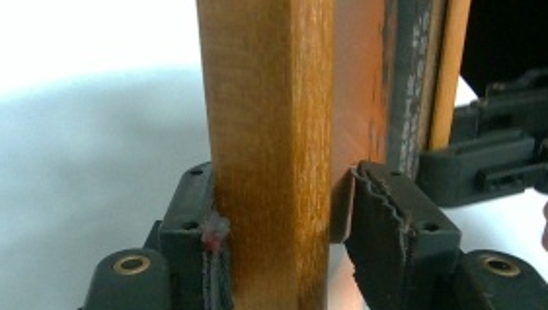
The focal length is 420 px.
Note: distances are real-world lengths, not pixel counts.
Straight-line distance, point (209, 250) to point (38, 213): 0.107 meters.
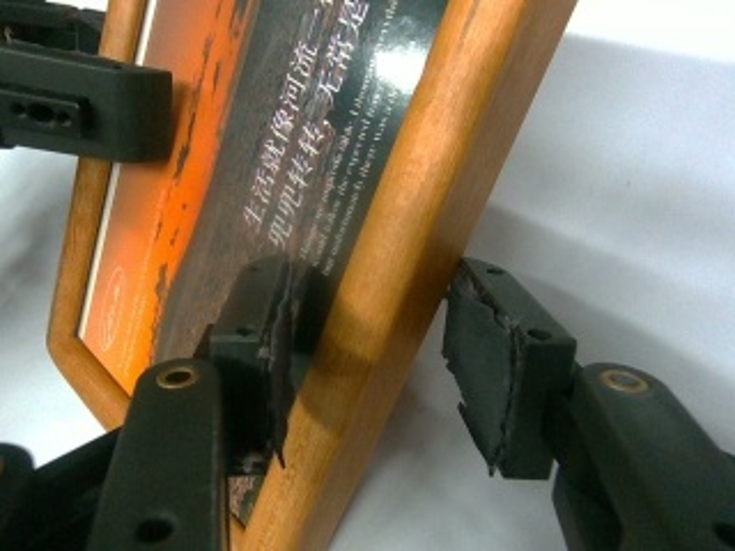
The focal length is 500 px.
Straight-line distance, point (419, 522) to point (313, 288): 0.074 meters.
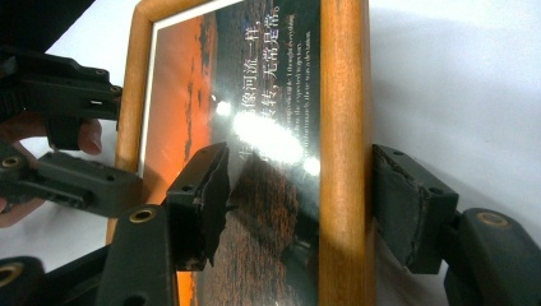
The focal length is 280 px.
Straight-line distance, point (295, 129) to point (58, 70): 0.162 meters.
